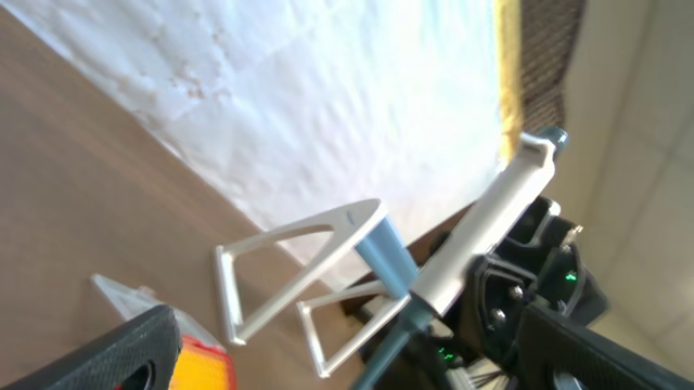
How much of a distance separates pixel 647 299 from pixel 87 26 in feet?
11.732

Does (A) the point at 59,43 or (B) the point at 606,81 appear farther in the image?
(B) the point at 606,81

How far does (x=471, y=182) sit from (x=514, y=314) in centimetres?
92.7

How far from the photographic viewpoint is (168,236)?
48.1 cm

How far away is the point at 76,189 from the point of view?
371 millimetres

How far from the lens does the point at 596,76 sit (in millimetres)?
1257

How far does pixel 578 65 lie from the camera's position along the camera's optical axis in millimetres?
1056

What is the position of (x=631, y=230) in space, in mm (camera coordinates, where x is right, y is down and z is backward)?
(1929, 223, -2302)

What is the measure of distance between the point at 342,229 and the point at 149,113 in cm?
36.9

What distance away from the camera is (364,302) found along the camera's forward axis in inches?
46.81

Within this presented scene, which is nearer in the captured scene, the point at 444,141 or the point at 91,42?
the point at 91,42

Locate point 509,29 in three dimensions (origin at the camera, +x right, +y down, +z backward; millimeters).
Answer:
(382, -377, -788)

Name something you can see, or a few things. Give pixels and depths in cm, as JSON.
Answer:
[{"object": "stand", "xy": [309, 265], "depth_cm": 49.1}, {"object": "pipette", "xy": [484, 244], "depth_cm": 23.0}]

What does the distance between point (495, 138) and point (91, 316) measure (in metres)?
1.008

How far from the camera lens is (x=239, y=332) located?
481mm

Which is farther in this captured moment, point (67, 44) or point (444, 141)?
point (444, 141)

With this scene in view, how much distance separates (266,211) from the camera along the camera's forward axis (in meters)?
0.824

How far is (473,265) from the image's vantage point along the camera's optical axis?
0.220 m
